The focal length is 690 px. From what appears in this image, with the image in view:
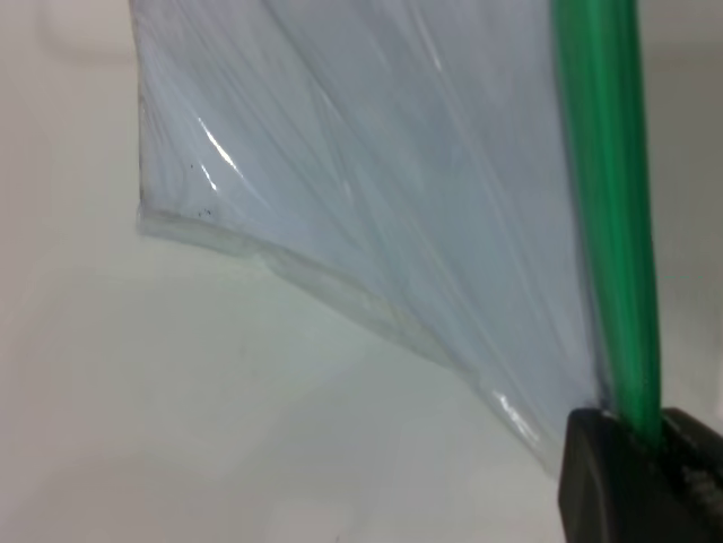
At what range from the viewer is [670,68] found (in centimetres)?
19.5

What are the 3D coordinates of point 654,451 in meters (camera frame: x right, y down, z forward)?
(0.047, 0.028, 0.110)

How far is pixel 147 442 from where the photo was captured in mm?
266

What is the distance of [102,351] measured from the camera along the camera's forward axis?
28.7 cm

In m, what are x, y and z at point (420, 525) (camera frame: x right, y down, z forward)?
(0.020, 0.074, 0.206)

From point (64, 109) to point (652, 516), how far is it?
0.31 m

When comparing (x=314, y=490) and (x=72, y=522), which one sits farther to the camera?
(x=72, y=522)

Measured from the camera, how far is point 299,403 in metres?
0.24

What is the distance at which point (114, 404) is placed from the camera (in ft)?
0.91

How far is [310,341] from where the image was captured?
23.9cm

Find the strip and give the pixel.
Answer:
[609, 225]

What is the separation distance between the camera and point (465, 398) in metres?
0.21

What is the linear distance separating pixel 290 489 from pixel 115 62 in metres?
0.21

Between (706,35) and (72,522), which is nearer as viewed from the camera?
(706,35)

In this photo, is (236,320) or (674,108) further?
(236,320)

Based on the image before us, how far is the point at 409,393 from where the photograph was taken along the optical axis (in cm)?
21.8

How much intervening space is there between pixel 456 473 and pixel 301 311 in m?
0.08

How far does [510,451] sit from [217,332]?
118 mm
